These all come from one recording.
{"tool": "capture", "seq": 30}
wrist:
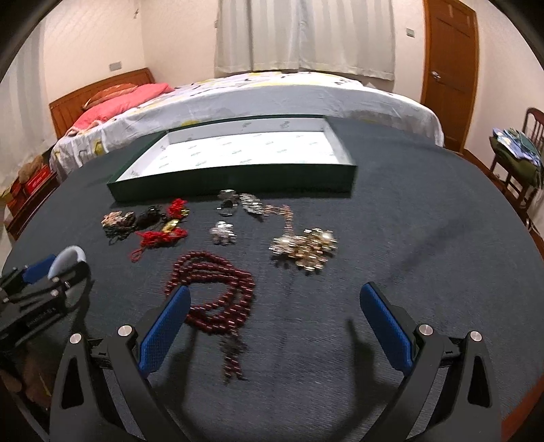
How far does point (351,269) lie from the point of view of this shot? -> It's 0.150 meters away.
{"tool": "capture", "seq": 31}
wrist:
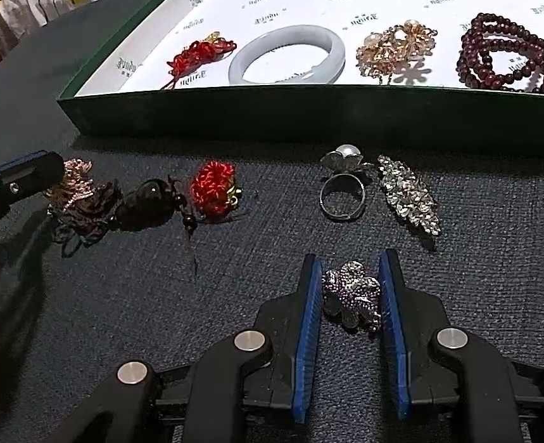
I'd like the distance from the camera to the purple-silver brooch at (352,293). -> The purple-silver brooch at (352,293) sits about 0.121 meters away.
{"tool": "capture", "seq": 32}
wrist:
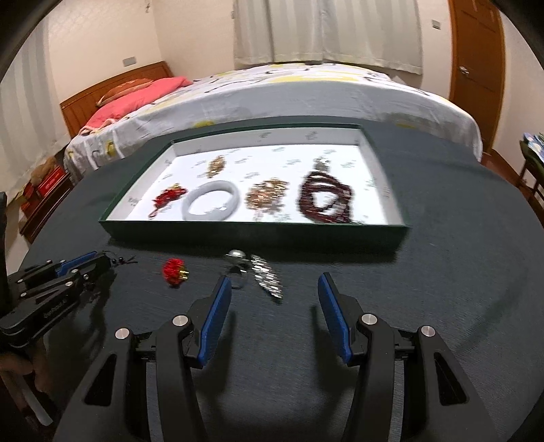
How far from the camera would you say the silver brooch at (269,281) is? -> I'd say 0.147 meters.
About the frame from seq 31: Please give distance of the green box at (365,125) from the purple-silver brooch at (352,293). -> The distance is about 0.068 meters.
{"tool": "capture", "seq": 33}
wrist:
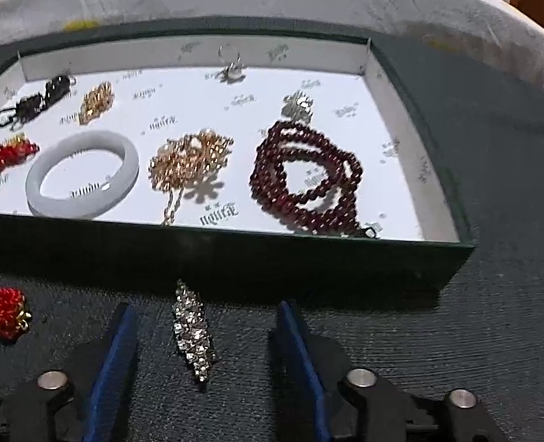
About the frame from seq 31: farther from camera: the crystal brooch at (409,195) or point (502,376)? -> The farther one is the crystal brooch at (409,195).
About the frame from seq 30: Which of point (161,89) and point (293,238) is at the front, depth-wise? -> Looks like point (293,238).
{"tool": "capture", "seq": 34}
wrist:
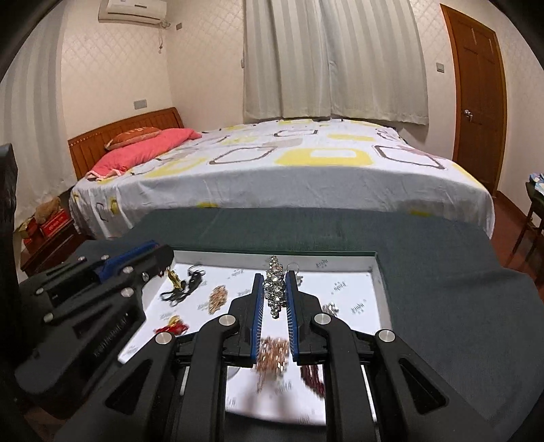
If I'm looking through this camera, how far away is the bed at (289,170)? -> 0.485 meters or so.
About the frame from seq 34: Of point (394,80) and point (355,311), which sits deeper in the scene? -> My answer is point (394,80).
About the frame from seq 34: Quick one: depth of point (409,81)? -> Looks like 1.125 meters.
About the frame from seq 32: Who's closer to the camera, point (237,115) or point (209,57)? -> Point (237,115) is nearer the lens.
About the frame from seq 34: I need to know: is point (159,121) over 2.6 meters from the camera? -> No
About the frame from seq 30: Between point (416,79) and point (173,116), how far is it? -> Close to 2.162 meters.
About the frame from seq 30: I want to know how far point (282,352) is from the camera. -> Somewhere near 0.110 meters.
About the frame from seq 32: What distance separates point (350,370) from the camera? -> Somewhere near 0.102 meters.
